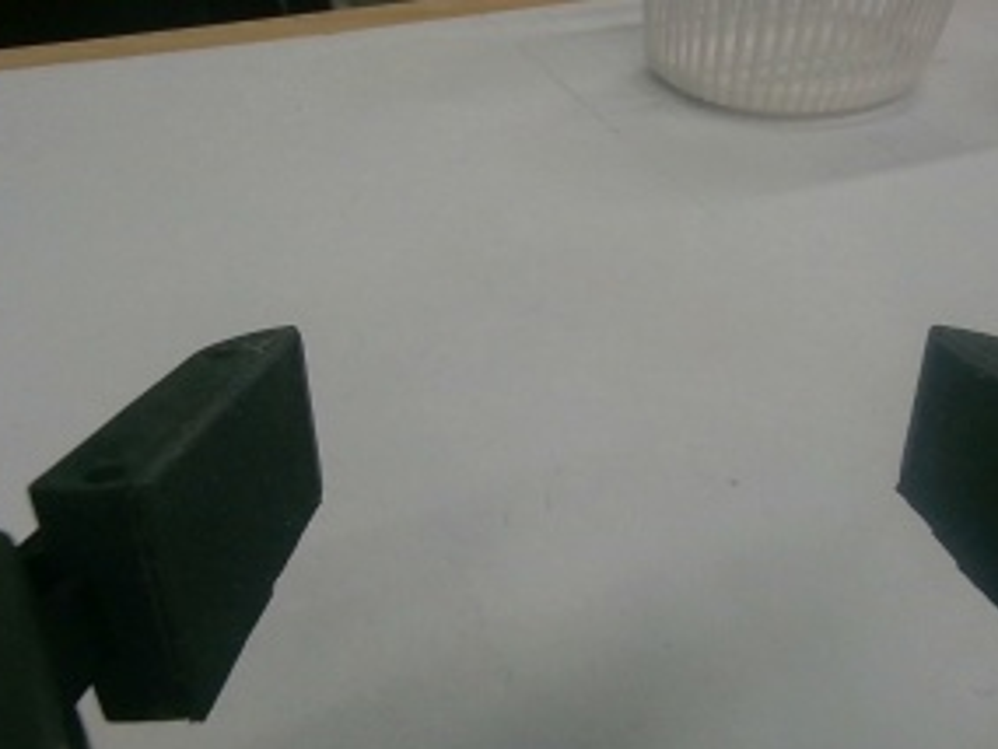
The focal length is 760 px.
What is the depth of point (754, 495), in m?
0.170
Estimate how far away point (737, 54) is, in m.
0.293
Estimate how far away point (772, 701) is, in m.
0.136
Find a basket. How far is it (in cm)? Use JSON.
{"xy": [796, 47], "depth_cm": 28.6}
